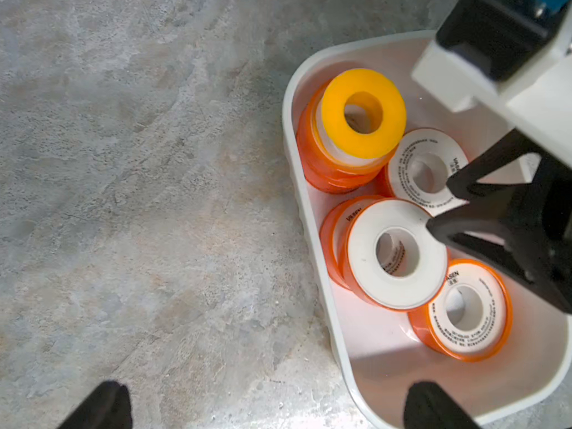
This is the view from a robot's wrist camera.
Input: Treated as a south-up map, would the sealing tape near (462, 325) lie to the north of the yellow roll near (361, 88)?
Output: yes
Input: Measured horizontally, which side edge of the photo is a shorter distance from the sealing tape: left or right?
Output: right
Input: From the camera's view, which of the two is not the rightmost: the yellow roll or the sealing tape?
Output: the yellow roll
